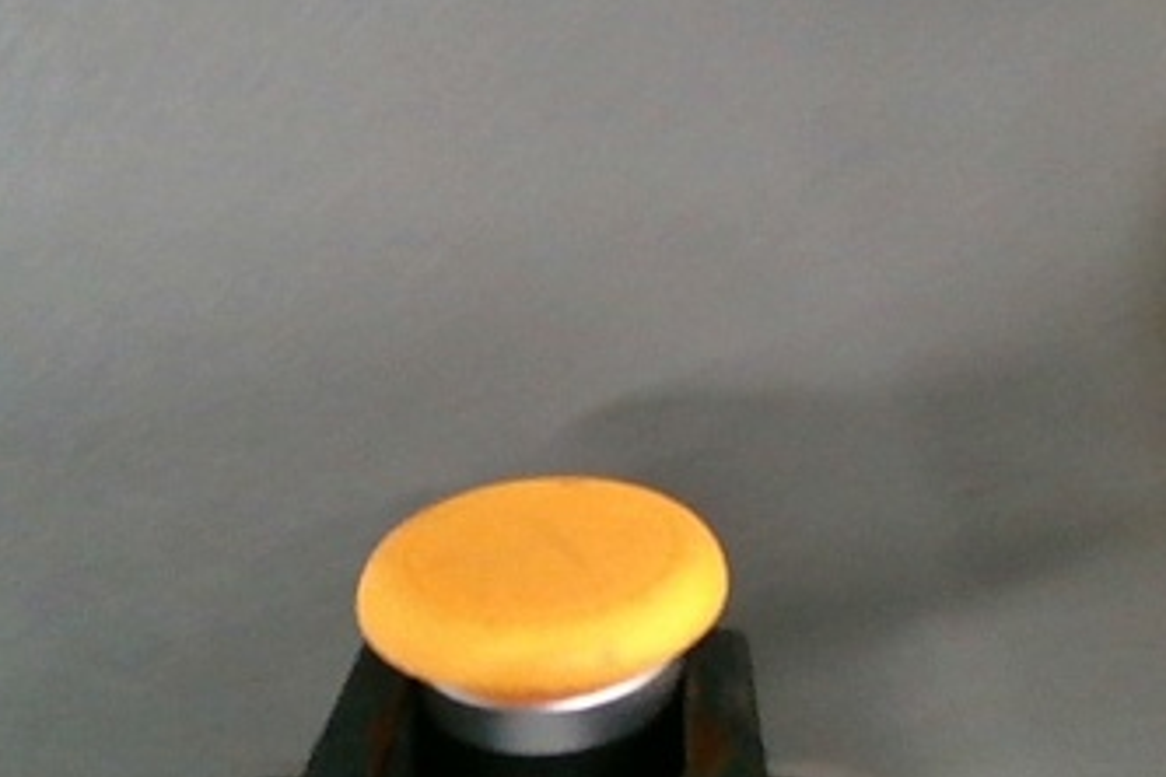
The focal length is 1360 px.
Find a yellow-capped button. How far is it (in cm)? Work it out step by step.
Position in the image: (523, 593)
Endpoints: (358, 620), (721, 559)
Apparent size = sqrt((721 - 358)^2 + (620 - 559)^2) = 368 px
Physical size: about 3.8 cm
Depth = focal length * physical size / apparent size = 1360 * 3.8 / 368 = 14.0 cm
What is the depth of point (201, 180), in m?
0.181
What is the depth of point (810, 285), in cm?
18.7
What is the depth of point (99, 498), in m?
0.191
